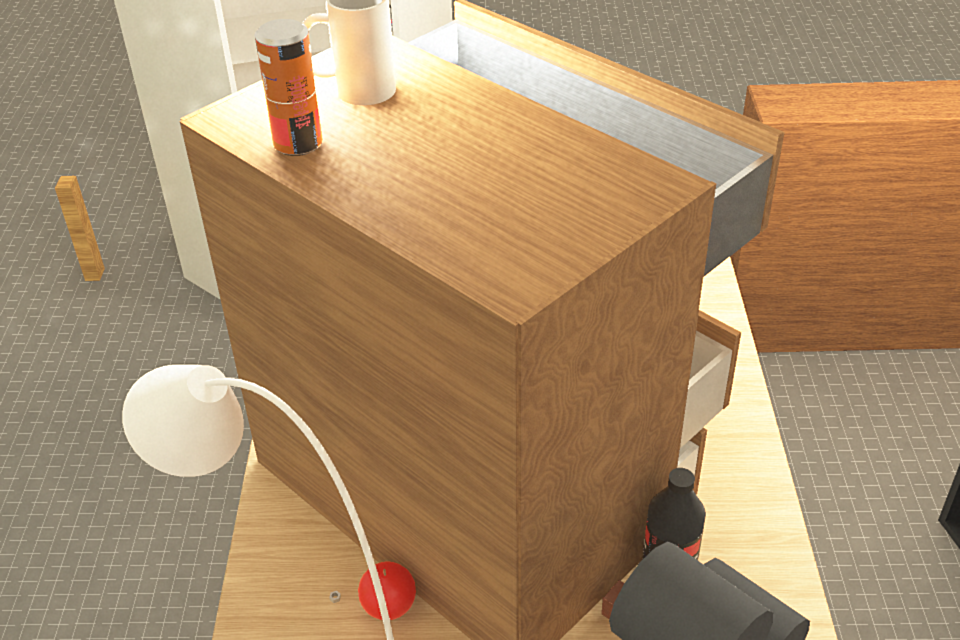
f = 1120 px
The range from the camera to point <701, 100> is 1.27 metres.
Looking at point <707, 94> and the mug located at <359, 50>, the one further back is point <707, 94>.
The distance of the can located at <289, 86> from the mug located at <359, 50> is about 0.12 metres.
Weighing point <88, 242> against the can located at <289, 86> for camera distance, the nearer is the can located at <289, 86>.
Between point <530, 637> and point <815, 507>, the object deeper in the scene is point <815, 507>.
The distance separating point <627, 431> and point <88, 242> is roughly 2.03 metres.
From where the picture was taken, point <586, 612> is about 1.41 metres away.
